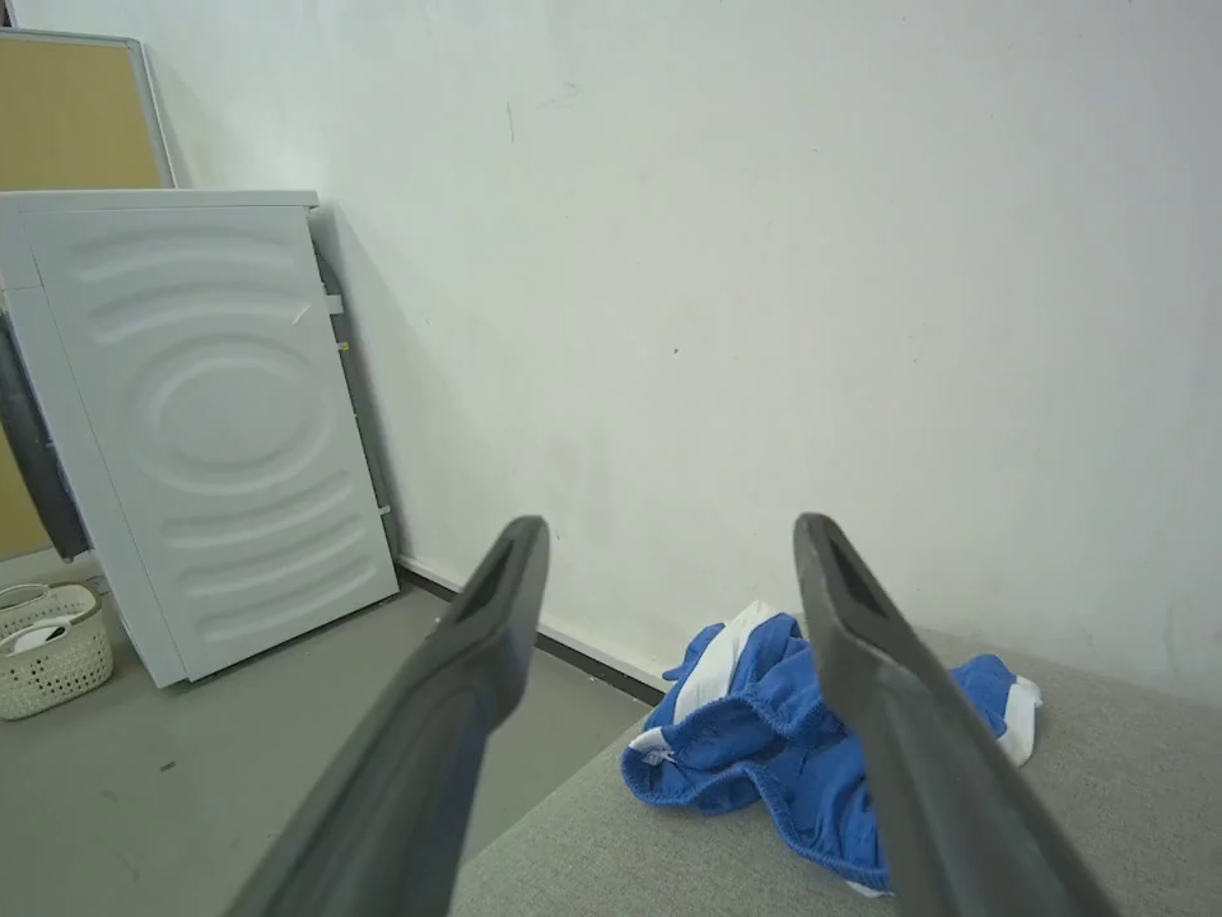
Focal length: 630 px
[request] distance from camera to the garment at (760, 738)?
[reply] Around 34.3 cm.
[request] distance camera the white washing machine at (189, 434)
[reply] Its depth is about 97.5 cm.
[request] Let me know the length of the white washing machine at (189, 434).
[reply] Maybe 77.7 cm.
